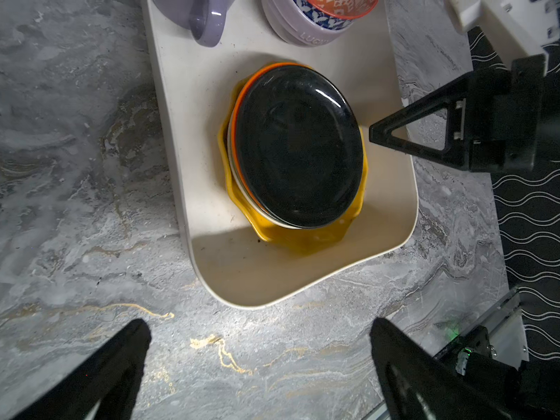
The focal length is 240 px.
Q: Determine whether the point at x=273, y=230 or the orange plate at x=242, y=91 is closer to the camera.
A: The orange plate at x=242, y=91.
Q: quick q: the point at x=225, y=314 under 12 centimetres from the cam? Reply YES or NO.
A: NO.
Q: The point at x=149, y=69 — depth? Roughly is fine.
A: About 20 centimetres.
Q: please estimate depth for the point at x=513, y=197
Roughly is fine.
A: About 56 centimetres.
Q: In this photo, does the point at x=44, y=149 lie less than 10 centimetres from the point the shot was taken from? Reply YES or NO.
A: NO.
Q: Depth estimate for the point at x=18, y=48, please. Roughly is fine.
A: About 15 centimetres.
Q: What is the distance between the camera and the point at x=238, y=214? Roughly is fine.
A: About 24 centimetres.
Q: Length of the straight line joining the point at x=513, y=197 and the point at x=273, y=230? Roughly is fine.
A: About 61 centimetres.
